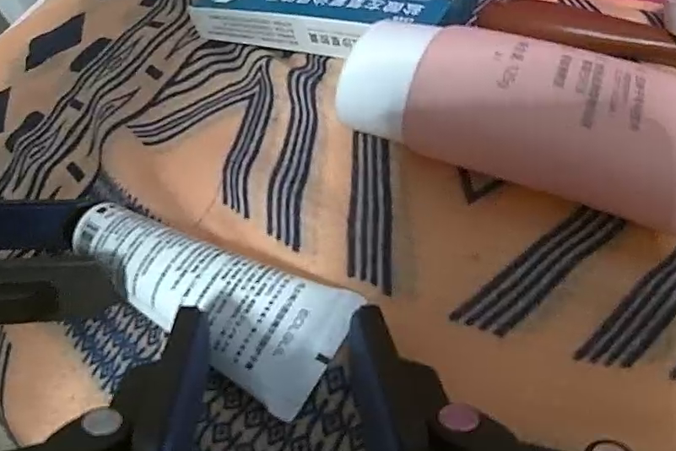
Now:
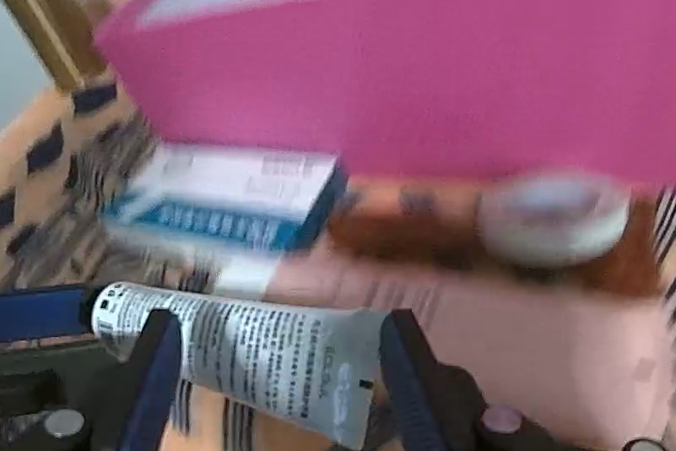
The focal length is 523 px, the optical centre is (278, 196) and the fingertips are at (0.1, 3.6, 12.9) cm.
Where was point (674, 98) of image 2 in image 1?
out of view
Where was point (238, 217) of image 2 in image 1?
out of view
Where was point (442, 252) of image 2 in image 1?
[613, 44]
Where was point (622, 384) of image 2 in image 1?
out of view
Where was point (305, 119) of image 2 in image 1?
out of view
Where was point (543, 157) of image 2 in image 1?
out of view
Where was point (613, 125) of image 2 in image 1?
out of view
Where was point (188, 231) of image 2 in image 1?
[307, 10]
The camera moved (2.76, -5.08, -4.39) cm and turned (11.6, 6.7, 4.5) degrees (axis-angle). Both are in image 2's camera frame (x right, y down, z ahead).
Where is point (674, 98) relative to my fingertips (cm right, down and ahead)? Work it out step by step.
Match in image 1: out of view, so can't triangulate
Depth ≈ 15.4 cm
Right of the camera ≈ 15.1 cm
Down from the camera ≈ -3.7 cm
Offset = (right, down, depth) - fingertips = (15.1, -3.7, 15.4) - (0.1, 3.6, 12.9) = (15.0, -7.3, 2.5) cm
Is that point where the fingertips would close? no
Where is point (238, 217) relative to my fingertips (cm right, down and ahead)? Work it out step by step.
Match in image 1: out of view, so can't triangulate
Depth ≈ 25.8 cm
Right of the camera = (x - centre x) × depth / focal length = (238 - 278) × 25.8 / 523 = -2.0 cm
Down from the camera = (y - centre y) × depth / focal length = (217 - 196) × 25.8 / 523 = 1.0 cm
Offset = (right, down, depth) - fingertips = (-2.0, 1.0, 25.8) - (0.1, 3.6, 12.9) = (-2.1, -2.6, 12.9) cm
Is that point where the fingertips would close? no
